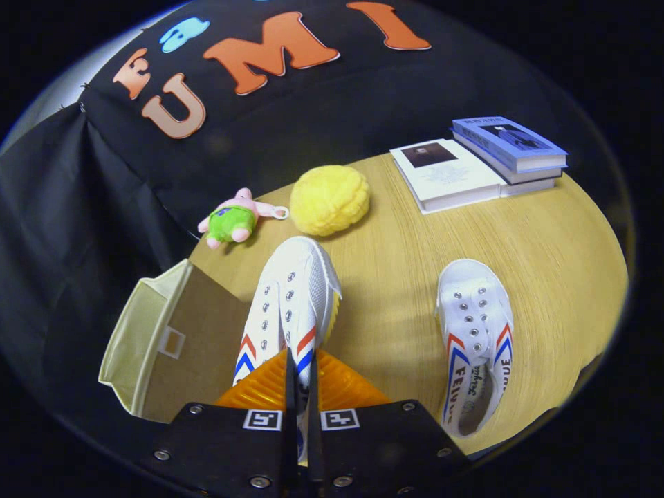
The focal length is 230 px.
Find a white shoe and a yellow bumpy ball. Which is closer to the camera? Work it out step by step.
White shoe: at (473, 308), depth ≈ 17.8 cm
Yellow bumpy ball: at (332, 191), depth ≈ 36.9 cm
Comparison: 17.8 < 36.9
Closer to the camera: white shoe
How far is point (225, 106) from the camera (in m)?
0.580
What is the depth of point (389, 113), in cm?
50.4
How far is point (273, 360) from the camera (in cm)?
12.1
